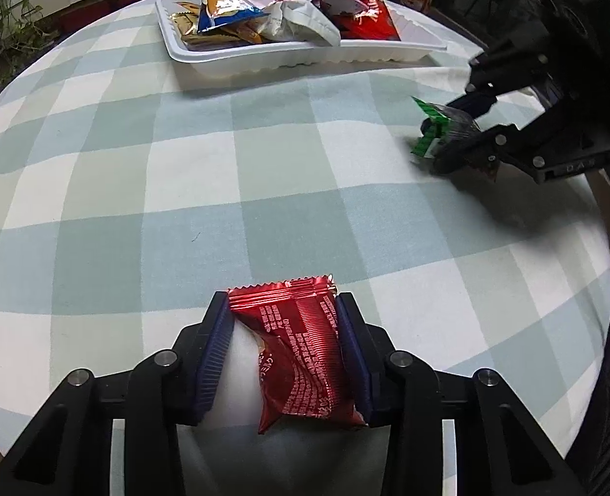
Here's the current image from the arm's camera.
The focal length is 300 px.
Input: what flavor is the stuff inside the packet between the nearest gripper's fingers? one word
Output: Unknown
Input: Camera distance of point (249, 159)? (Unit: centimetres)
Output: 18.3 cm.
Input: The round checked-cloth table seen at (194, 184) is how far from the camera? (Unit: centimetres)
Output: 16.8 cm.
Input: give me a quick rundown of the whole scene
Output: A black gripper in the foreground has its fingers around a shiny red packet on a cloth-covered table. At the right, another black gripper is holding a small green and clear packet. A white tray with more wrapped items sits at the far side of the table.
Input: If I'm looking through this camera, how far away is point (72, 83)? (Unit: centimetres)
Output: 20.4 cm.
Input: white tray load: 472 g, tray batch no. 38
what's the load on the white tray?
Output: 472 g
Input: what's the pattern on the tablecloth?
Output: It has a large checked pattern in white, pale green and blue-grey.
